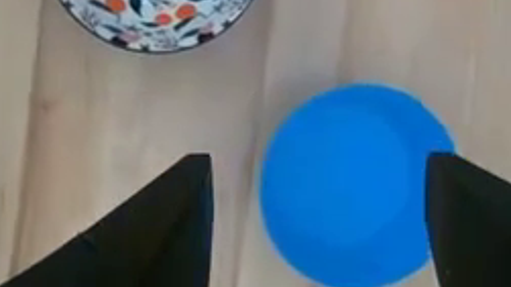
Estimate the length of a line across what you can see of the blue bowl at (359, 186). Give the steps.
Actual size ≈ 12.2 cm
Edges: (330, 285), (373, 84)
Size in pixels = √((373 − 330)² + (285 − 84)²) = 206 px
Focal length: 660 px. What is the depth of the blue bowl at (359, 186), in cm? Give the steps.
Distance from the camera = focal length × actual size ÷ size in pixels = 660 × 12.2 ÷ 206 = 39.1 cm
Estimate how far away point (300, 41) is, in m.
0.418
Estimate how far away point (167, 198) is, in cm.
8.6
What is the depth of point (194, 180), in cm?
9.4
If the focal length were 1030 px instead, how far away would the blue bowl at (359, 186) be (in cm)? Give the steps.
Distance from the camera = focal length × actual size ÷ size in pixels = 1030 × 12.2 ÷ 206 = 61.0 cm
